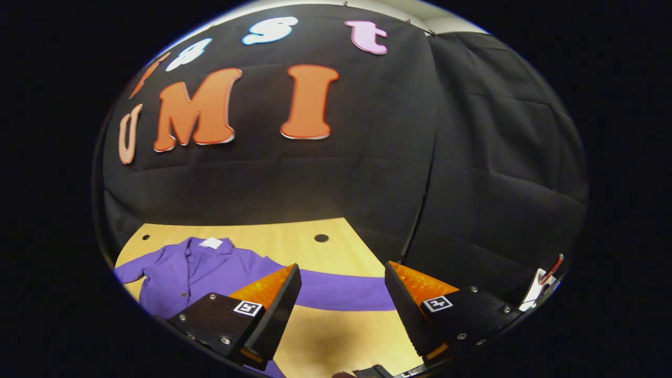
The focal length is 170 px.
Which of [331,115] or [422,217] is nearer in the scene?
[331,115]

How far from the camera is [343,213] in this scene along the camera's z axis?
75.6cm

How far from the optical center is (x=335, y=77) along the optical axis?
0.431 meters

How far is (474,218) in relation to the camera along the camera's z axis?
539 millimetres

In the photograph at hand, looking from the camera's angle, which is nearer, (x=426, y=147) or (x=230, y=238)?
(x=230, y=238)

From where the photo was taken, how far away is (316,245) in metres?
0.564

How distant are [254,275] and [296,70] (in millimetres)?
693

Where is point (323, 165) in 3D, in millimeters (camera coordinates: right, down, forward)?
(-48, -117, 597)

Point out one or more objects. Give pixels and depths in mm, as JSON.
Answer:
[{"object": "garment", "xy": [210, 270], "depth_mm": 338}]

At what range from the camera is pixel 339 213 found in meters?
0.753

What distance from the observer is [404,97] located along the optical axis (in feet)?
1.702

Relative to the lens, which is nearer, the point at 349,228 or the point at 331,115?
the point at 331,115

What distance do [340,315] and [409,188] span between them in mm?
640

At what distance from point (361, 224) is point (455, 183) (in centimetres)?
48.4

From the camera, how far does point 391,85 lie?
1.599 ft

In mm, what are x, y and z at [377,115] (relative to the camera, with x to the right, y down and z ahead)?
(148, -325, 544)

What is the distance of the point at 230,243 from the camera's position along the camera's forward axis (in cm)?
48.8

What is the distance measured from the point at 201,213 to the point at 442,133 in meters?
1.094
